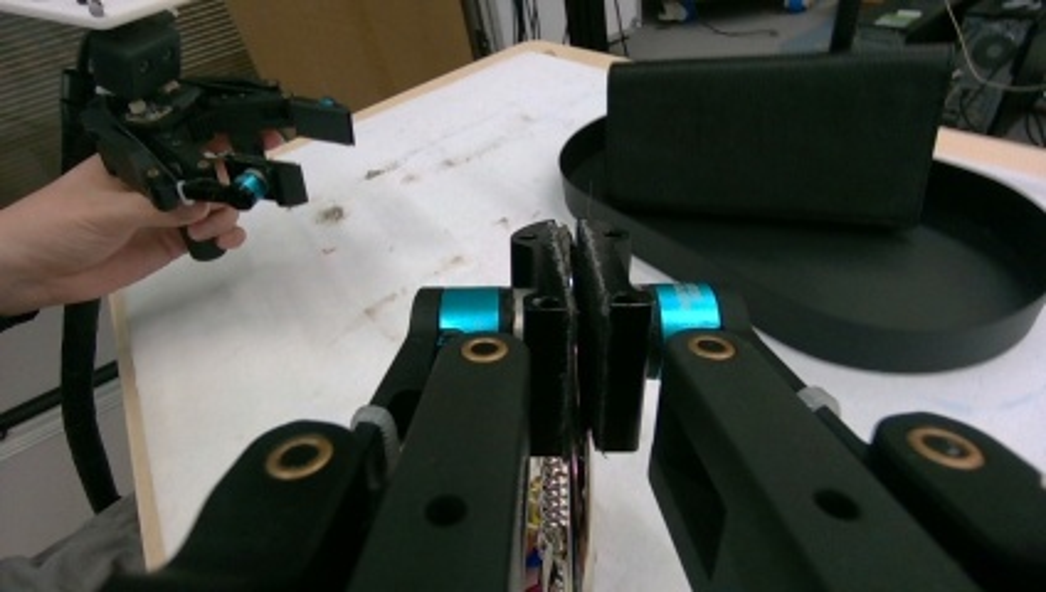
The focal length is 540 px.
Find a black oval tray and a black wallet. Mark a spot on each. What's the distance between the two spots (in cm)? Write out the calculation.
Black oval tray: pixel (894, 302), depth ≈ 27.3 cm
Black wallet: pixel (790, 136), depth ≈ 31.3 cm
Gap across the image ≈ 10.2 cm
Depth gap = 31.3 − 27.3 = 4.0 cm
Straight-line distance = √(gap across the image² + depth gap²) = √(10.2² + 4.0²) = 11.0 cm
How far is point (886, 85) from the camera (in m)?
0.287
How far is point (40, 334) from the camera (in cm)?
140.9
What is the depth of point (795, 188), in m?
0.320
